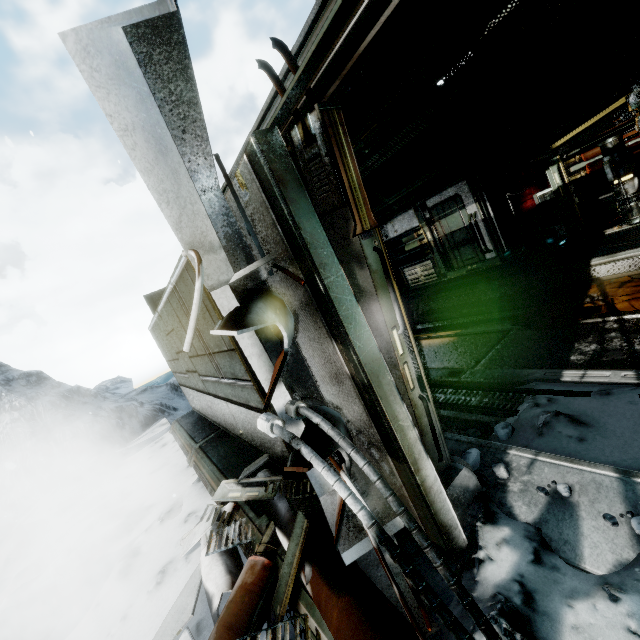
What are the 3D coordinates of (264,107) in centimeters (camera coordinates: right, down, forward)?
(-52, -201, 302)

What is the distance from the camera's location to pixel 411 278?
11953mm

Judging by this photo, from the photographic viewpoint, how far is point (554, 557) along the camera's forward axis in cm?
172

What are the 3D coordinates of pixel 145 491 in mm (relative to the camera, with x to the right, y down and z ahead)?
(-3199, 3144, 5867)

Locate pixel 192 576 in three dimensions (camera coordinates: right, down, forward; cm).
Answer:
(-127, 255, 318)

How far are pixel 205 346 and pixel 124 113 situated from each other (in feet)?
11.7

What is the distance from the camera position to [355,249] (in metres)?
1.72

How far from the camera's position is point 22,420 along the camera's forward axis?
1008 cm

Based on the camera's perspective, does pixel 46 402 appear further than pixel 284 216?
Yes

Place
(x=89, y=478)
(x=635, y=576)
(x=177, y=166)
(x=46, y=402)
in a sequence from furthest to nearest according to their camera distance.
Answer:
(x=46, y=402) > (x=89, y=478) > (x=635, y=576) > (x=177, y=166)

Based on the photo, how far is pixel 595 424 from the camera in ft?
9.56

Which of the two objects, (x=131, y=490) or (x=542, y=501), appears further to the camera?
(x=131, y=490)

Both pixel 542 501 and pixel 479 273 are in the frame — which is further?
pixel 479 273

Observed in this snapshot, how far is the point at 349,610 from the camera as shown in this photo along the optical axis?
5.75ft

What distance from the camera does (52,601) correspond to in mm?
3994

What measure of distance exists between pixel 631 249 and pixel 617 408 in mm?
4249

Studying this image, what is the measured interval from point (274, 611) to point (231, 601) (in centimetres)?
35

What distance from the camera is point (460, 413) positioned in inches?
163

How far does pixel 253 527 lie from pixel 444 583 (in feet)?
6.41

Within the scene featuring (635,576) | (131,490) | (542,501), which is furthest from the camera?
(131,490)

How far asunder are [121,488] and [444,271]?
10573mm

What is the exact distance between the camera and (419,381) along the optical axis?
198 centimetres

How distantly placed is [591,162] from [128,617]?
10.8 m
